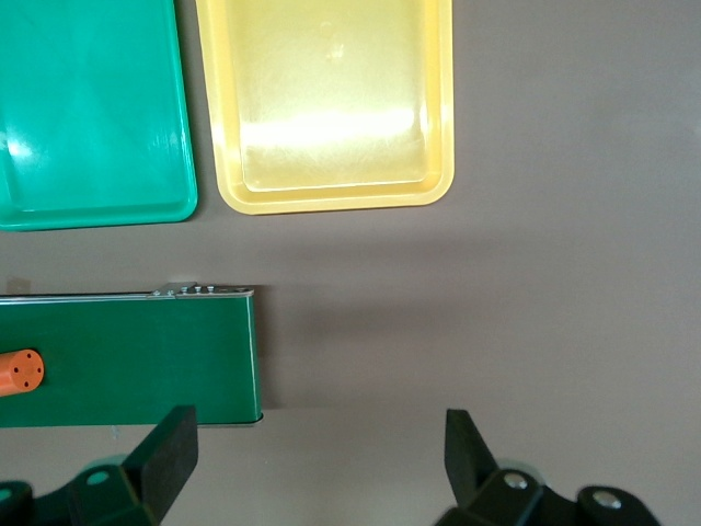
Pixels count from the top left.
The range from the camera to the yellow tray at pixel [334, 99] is 47.8 cm.
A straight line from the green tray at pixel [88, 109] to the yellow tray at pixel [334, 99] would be 28.3 cm long.
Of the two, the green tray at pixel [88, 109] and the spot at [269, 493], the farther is the spot at [269, 493].
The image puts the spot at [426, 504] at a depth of 58.0 cm.
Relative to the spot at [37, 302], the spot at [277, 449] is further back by 10.8 cm.
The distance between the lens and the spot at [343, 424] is 55.6 cm.
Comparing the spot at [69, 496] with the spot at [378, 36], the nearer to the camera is the spot at [69, 496].
